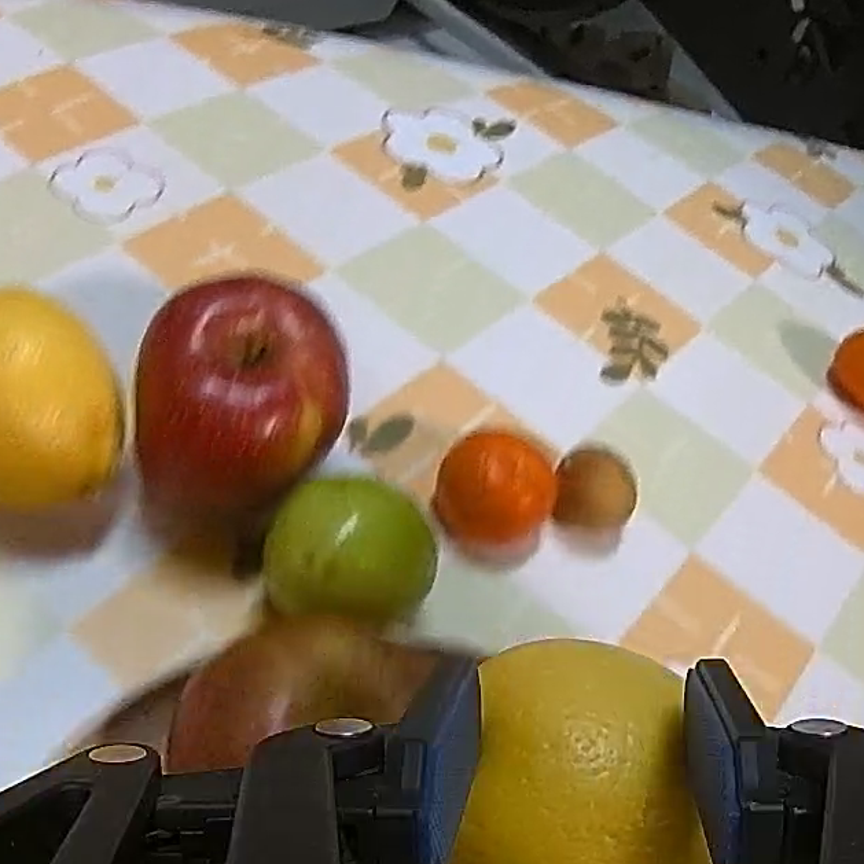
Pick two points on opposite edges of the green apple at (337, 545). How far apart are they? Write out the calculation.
Real span ≈ 4.5 cm
Endpoints: (265, 540), (437, 553)
Span in the image = √((437 - 265)² + (553 - 540)²) = 172 px
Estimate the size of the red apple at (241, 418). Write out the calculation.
Real span ≈ 6.5 cm
Endpoints: (241, 275), (241, 517)
Span in the image = 517 - 275 = 242 px
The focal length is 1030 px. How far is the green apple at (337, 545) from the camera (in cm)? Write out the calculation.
Distance from the camera = focal length · real span / span in the image = 1030 · 4.5 / 172 = 26.9 cm
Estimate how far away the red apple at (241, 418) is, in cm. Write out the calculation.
Distance from the camera = focal length · real span / span in the image = 1030 · 6.5 / 242 = 27.7 cm
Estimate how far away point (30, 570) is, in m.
0.253
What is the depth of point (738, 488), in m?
0.381
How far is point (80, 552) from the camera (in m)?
0.262
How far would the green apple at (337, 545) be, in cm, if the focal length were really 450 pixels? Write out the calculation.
Distance from the camera = focal length · real span / span in the image = 450 · 4.5 / 172 = 11.8 cm
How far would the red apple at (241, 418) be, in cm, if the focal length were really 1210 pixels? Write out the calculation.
Distance from the camera = focal length · real span / span in the image = 1210 · 6.5 / 242 = 32.5 cm
